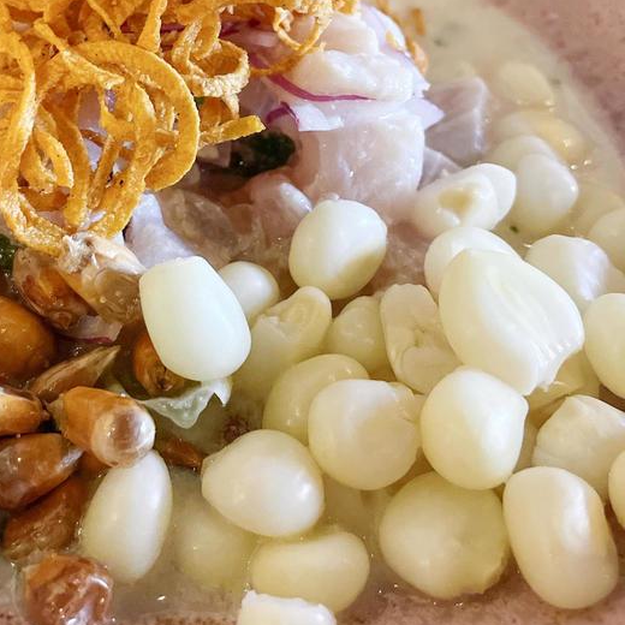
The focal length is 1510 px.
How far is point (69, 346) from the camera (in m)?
0.213
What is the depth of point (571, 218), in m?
0.234
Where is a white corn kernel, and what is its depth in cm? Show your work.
Location: (509, 319)
Opposite edges: (447, 268), (563, 362)
Size in the image = √((563 − 447)² + (362 − 268)²) = 149 px
Real size ≈ 1.9 cm
Depth = focal length × real size ÷ size in the image = 1510 × 1.9 ÷ 149 = 19.3 cm
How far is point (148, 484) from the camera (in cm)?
19.2
